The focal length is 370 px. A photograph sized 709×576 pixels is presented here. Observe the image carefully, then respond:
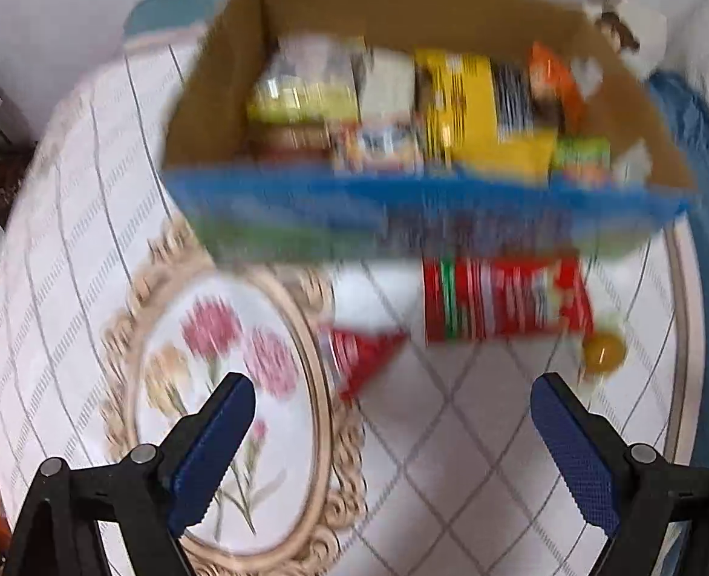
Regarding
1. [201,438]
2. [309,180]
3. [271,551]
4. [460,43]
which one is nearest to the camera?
[201,438]

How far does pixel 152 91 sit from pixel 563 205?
1.282ft

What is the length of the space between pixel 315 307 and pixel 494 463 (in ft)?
0.555

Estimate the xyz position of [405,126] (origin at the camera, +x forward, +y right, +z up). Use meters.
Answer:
(0.266, 0.038, 0.125)

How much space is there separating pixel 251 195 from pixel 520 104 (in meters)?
0.248

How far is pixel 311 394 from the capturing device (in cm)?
24.8

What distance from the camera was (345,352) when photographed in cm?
25.2

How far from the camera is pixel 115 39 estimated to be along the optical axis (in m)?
0.913

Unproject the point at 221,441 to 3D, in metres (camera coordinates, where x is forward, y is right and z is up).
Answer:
(0.089, -0.036, -0.041)

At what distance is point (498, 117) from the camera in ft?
0.871

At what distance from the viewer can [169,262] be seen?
0.266 m

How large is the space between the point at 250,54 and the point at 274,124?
7.6cm

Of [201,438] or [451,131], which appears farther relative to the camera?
[451,131]

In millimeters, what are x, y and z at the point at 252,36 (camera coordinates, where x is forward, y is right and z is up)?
(266, -96, 219)

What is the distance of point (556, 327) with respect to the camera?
247 millimetres

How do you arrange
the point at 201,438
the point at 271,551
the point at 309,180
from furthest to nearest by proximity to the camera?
the point at 271,551
the point at 309,180
the point at 201,438

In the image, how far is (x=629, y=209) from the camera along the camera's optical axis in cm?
17.3

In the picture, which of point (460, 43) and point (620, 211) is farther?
point (460, 43)

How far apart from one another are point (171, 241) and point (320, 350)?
0.475 feet

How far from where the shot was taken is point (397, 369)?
0.814 feet

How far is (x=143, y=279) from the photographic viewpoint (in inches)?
10.38

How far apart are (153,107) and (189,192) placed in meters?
0.237
